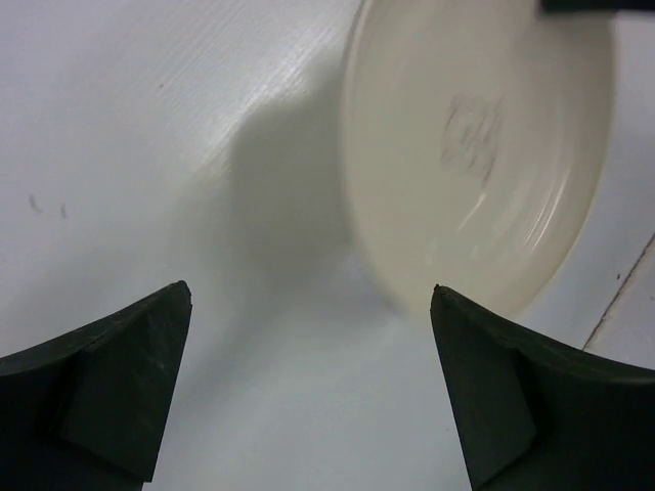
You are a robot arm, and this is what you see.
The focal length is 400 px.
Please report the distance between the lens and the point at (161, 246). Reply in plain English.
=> Estimated at 27.9 centimeters.
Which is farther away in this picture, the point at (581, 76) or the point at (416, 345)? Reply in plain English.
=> The point at (416, 345) is the more distant one.
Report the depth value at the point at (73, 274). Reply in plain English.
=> Maybe 26.3 centimeters.
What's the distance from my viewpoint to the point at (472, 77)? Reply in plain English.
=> 20.8 centimeters, roughly.
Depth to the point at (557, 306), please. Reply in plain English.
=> 41.0 centimeters.
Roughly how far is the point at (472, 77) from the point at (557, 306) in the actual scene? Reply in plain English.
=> About 29.8 centimeters apart.
